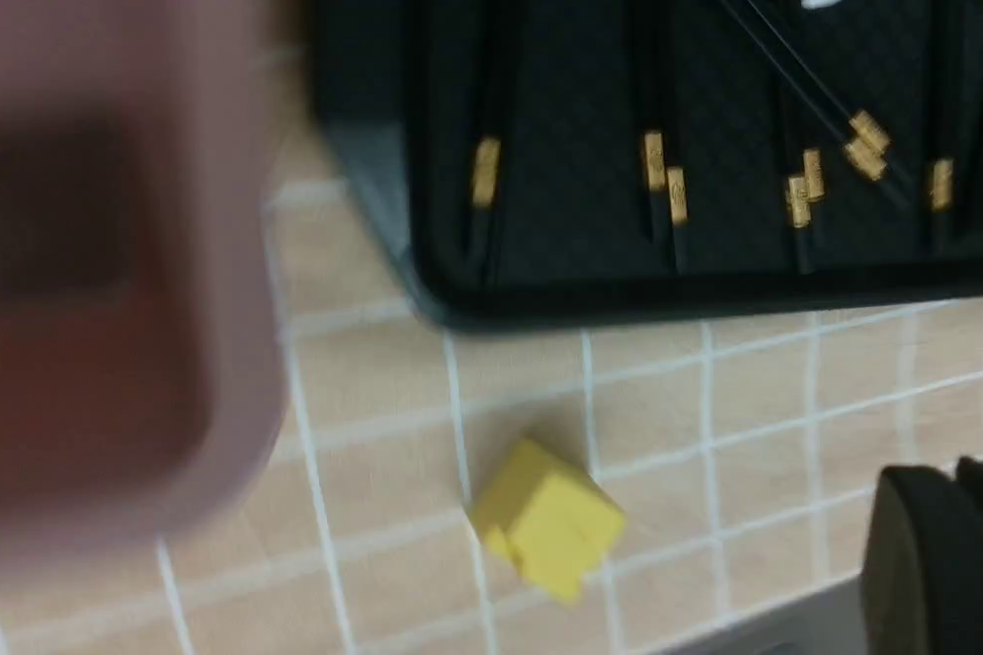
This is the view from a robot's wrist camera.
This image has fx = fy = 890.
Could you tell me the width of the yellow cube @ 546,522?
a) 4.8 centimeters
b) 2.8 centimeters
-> a)
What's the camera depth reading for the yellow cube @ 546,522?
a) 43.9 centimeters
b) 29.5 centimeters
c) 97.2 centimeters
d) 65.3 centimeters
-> b)
